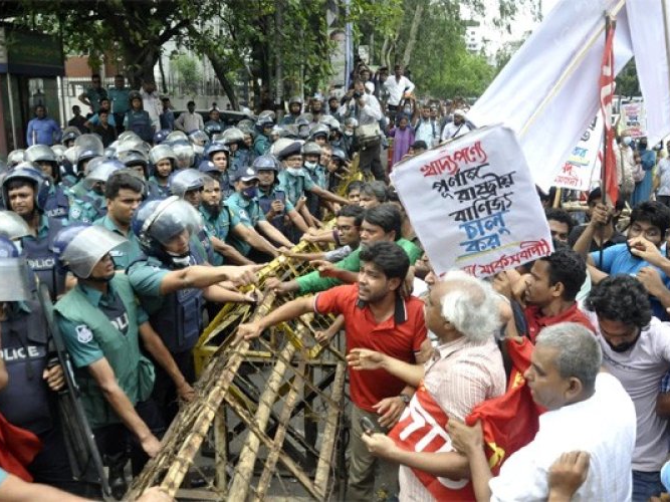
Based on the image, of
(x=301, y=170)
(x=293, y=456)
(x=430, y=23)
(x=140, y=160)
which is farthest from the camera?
(x=430, y=23)

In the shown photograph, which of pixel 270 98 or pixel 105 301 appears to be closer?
pixel 105 301

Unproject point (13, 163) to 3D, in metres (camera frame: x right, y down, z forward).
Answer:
(-3.69, -1.01, 8.86)

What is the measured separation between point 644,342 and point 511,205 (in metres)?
0.89

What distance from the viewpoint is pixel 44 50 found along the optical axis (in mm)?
16090

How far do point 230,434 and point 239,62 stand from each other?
11.6 meters

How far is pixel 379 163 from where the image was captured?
634 inches

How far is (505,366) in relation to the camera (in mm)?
3309

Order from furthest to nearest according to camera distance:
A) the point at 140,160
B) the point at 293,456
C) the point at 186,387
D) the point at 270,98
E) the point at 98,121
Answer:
the point at 270,98 > the point at 98,121 > the point at 140,160 > the point at 293,456 > the point at 186,387

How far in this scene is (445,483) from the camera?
311 centimetres

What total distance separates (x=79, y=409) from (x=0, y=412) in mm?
335

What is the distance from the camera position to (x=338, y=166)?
43.3ft

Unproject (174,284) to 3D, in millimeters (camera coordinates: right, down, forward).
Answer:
(-869, 182, 4171)

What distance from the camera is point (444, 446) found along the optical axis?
3.04 meters

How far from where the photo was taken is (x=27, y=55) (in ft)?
51.0

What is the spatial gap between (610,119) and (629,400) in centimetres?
251

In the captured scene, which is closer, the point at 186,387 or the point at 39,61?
the point at 186,387

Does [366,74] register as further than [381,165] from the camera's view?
Yes

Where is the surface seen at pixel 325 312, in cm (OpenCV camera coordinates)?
(-5, 34, 430)

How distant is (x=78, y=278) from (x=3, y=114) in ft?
42.8

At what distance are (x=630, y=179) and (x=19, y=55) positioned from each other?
460 inches

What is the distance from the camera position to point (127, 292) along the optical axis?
13.7 ft

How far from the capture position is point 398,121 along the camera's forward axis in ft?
58.4
